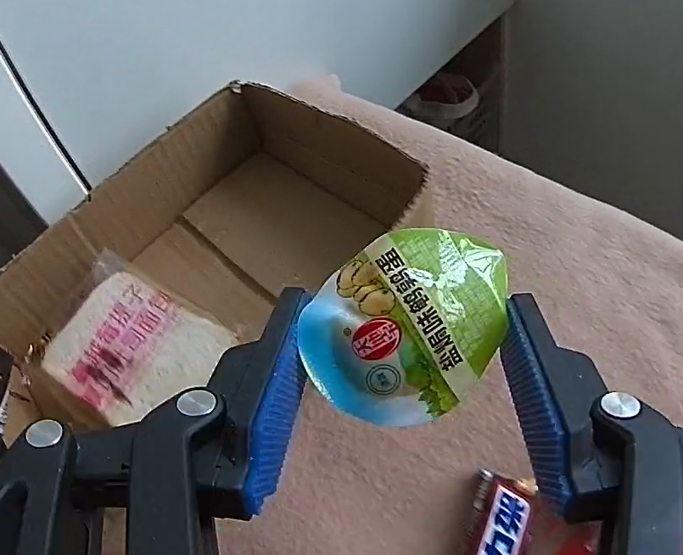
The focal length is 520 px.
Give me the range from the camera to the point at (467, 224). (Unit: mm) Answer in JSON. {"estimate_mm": 306}
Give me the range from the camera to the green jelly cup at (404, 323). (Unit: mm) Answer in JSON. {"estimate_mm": 107}
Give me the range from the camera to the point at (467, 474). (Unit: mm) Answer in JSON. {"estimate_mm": 230}
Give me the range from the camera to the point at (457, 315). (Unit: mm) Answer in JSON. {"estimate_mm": 109}
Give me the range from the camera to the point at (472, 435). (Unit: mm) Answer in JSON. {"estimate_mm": 239}
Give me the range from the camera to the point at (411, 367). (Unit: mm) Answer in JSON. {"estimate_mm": 106}
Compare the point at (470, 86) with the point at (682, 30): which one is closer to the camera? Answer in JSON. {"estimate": "point at (682, 30)"}
